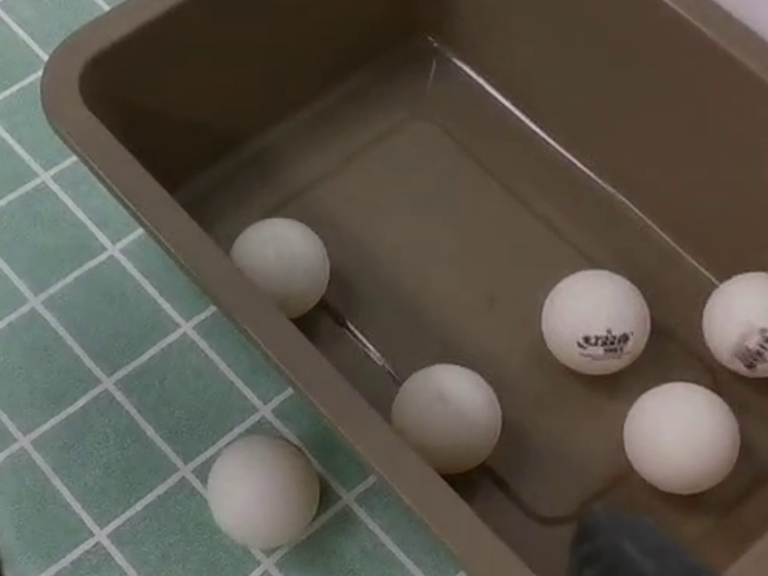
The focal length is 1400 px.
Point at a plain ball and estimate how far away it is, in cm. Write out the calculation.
Location: (683, 435)
Opposite edges: (623, 438), (739, 438)
Span in the image = 739 − 623 = 116 px
Real span ≈ 4.0 cm
Distance = focal length × real span ÷ span in the image = 1400 × 4.0 ÷ 116 = 48.3 cm
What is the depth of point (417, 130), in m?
0.612
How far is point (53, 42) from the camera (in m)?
0.636
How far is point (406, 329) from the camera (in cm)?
55.7
